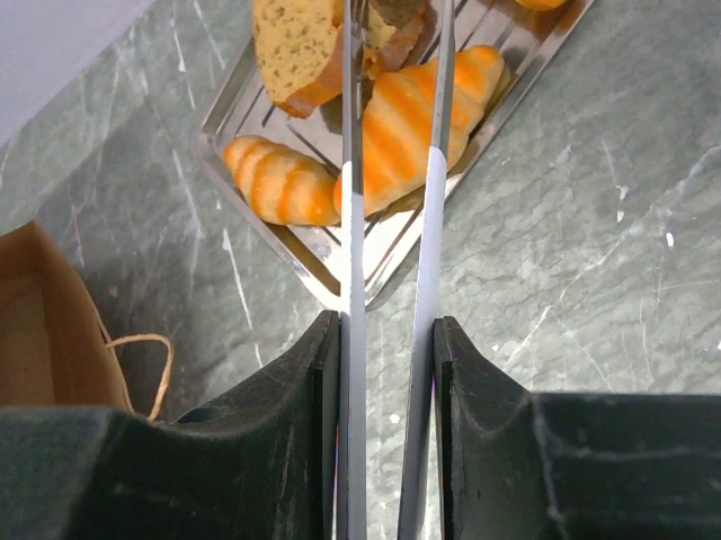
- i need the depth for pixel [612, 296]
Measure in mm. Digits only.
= 289
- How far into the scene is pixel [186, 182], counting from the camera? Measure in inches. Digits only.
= 19.9
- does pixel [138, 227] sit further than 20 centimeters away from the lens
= Yes
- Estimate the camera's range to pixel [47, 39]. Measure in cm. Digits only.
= 56.0
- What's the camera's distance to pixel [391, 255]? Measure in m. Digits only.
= 0.370
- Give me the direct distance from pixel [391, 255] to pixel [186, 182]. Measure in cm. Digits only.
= 25.0
